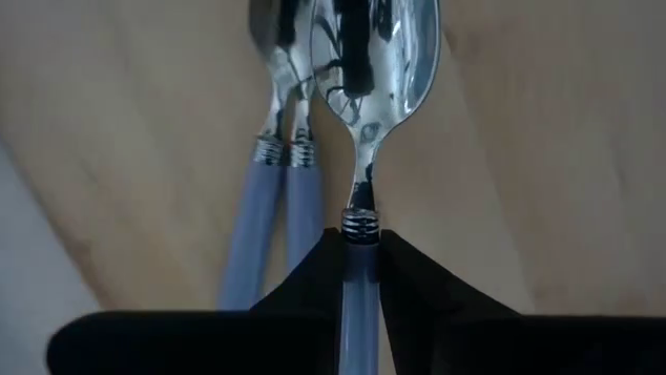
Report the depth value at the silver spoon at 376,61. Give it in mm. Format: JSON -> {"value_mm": 89}
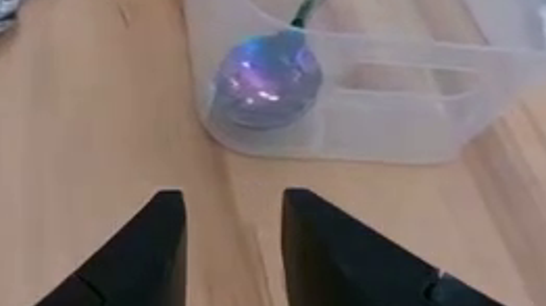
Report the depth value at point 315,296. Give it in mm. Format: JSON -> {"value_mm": 93}
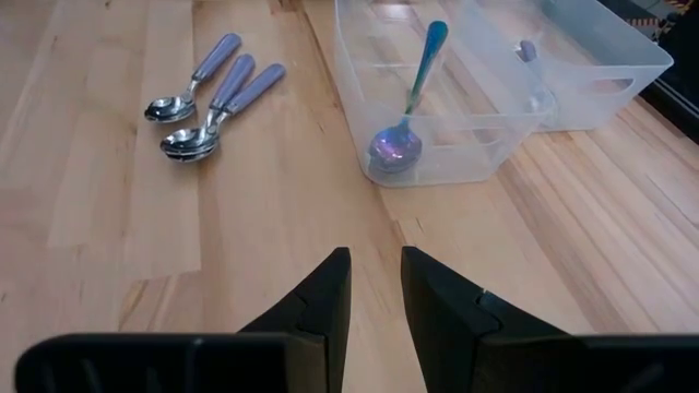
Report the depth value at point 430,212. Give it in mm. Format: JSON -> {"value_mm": 285}
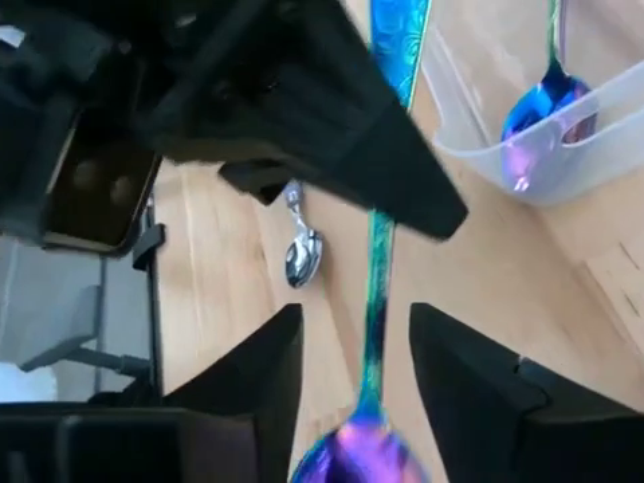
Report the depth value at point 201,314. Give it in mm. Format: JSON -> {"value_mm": 382}
